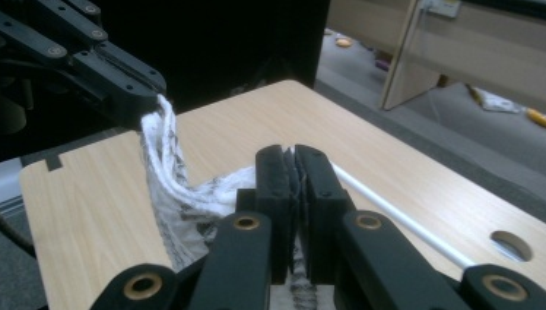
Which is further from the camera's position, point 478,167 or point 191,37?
point 478,167

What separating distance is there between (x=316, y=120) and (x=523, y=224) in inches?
14.51

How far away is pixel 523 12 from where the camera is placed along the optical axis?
90.2 centimetres

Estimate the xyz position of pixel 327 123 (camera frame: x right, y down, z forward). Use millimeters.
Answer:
(109, -64, 645)

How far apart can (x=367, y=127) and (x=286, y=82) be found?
23.5cm

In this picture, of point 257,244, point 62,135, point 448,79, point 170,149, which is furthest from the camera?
point 448,79

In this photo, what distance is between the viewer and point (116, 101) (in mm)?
138

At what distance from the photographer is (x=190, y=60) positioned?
4.271 ft

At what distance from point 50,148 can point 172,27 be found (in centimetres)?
64.9

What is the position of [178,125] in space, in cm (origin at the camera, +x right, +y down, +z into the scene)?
(-18.4, -5.9, 61.0)

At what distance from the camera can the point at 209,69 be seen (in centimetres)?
139.9

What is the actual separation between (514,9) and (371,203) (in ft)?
2.73

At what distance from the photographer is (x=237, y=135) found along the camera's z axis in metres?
0.60

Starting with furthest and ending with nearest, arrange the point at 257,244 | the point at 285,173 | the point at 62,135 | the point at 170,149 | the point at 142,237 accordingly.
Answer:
1. the point at 62,135
2. the point at 142,237
3. the point at 170,149
4. the point at 285,173
5. the point at 257,244

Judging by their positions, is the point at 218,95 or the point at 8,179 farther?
the point at 218,95

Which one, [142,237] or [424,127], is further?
[424,127]

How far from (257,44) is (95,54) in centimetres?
147.5

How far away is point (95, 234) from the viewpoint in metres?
0.41

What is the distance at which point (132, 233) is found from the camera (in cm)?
41.6

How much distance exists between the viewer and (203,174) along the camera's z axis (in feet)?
1.67

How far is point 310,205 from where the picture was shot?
0.262 feet

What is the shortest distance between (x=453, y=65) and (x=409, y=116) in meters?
0.38

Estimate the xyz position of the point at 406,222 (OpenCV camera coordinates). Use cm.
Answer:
(19.0, 9.7, 46.4)
